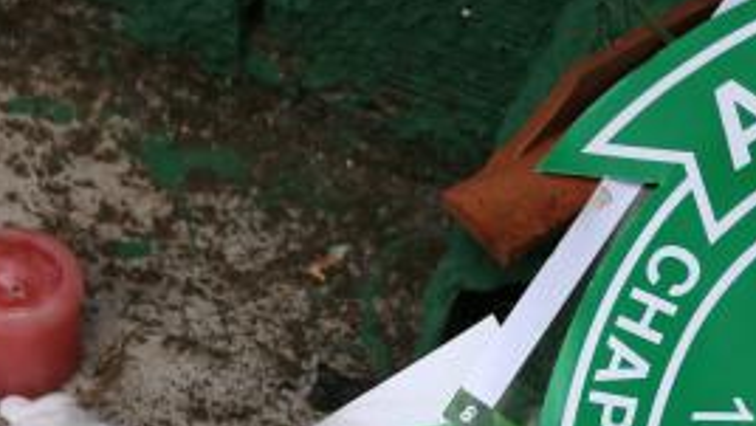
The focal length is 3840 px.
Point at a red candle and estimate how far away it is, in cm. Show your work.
Pixel: (18, 311)
Edge pixels: (12, 227), (23, 396)
Size in pixels = √((23 − 12)² + (396 − 227)²) = 169 px
True size ≈ 6.3 cm
Distance from the camera = focal length × true size / size in pixels = 3840 × 6.3 / 169 = 143.1 cm
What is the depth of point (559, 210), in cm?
131.6
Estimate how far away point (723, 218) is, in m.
1.27
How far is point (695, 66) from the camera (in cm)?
127.5
